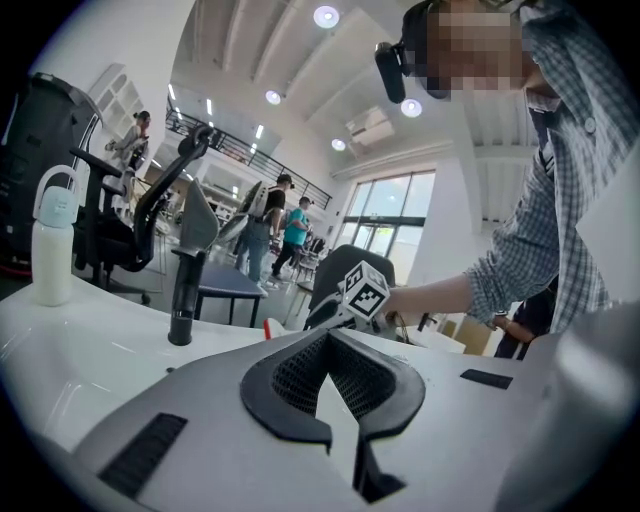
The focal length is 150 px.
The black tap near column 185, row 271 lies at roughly 182 mm from the camera.
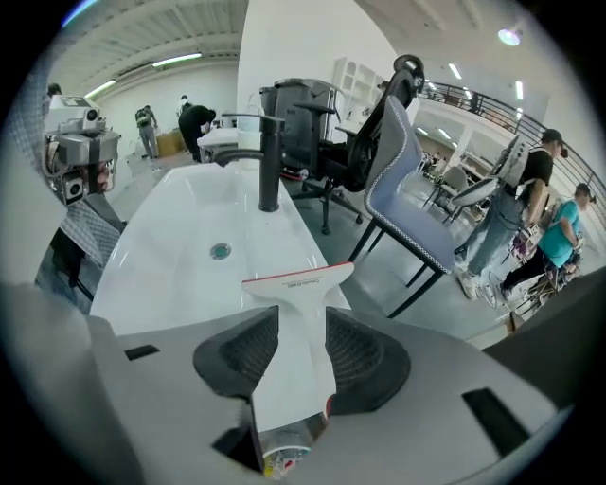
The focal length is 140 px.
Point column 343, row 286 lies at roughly 739 mm from the camera.
